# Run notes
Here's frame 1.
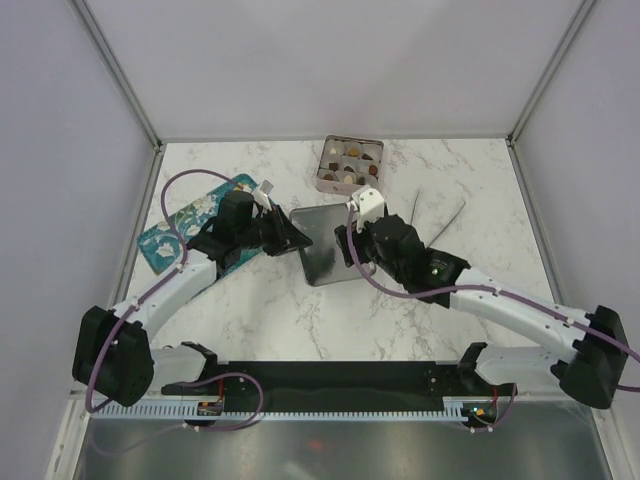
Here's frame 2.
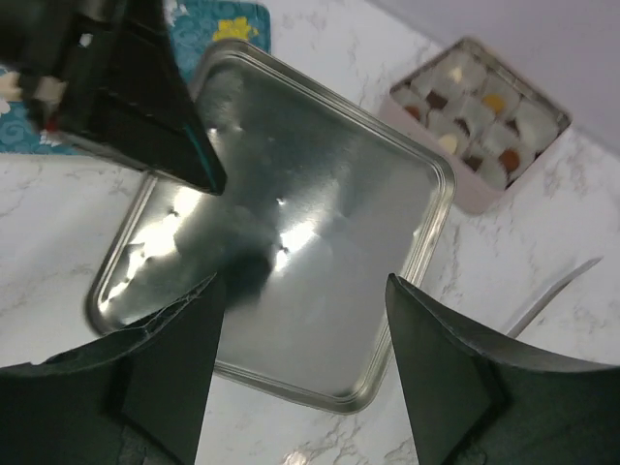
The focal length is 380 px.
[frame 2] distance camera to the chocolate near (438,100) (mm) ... 489
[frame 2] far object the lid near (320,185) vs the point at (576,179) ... point at (576,179)
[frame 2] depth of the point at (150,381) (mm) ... 81
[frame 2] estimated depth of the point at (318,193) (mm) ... 249
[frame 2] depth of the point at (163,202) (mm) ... 221
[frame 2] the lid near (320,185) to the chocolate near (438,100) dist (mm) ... 322
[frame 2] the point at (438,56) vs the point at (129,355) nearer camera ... point at (129,355)
